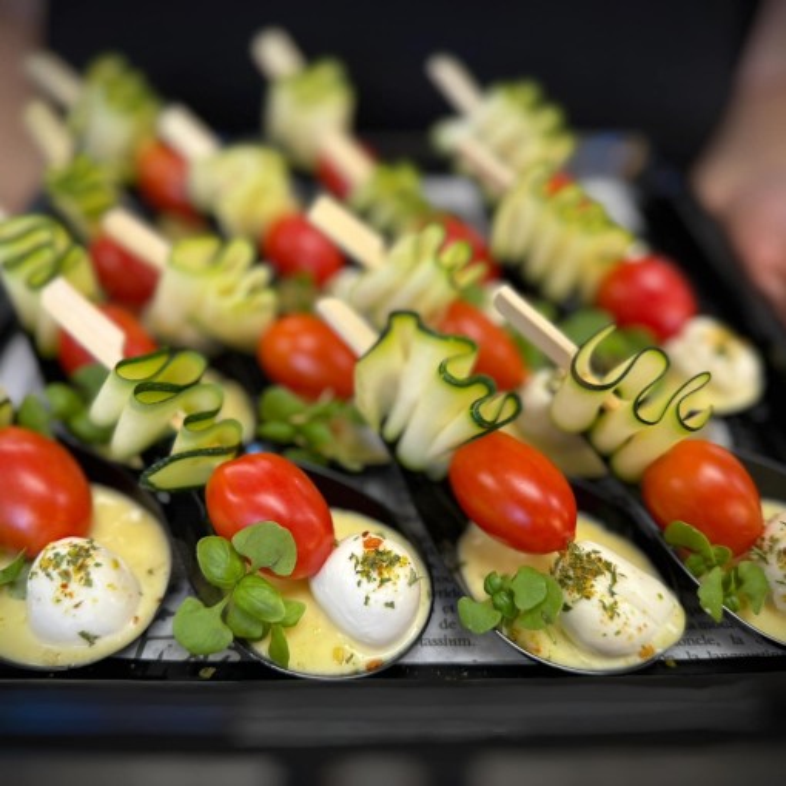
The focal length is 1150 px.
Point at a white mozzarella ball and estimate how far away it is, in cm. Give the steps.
Pixel: (369, 589)
Opposite edges: (342, 540), (396, 640)
Apparent size = √((396 - 342)² + (640 - 540)²) = 114 px
Physical size ≈ 2.7 cm
Depth = focal length × physical size / apparent size = 1150 × 2.7 / 114 = 27.2 cm
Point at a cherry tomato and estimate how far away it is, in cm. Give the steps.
Pixel: (513, 493)
Opposite edges: (458, 449), (571, 540)
Apparent size = √((571 - 458)² + (540 - 449)²) = 145 px
Physical size ≈ 3.5 cm
Depth = focal length × physical size / apparent size = 1150 × 3.5 / 145 = 27.8 cm
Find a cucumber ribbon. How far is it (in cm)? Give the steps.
Pixel: (427, 393)
Opposite edges: (375, 344), (476, 436)
Apparent size = √((476 - 375)² + (436 - 344)²) = 137 px
Physical size ≈ 3.4 cm
Depth = focal length × physical size / apparent size = 1150 × 3.4 / 137 = 28.5 cm
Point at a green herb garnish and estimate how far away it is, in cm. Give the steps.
Pixel: (242, 594)
Opposite edges: (211, 654), (276, 524)
Apparent size = √((276 - 211)² + (654 - 524)²) = 145 px
Physical size ≈ 3.3 cm
Depth = focal length × physical size / apparent size = 1150 × 3.3 / 145 = 26.2 cm
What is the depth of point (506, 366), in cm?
32.7
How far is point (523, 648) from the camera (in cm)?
27.0
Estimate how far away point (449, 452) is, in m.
0.290
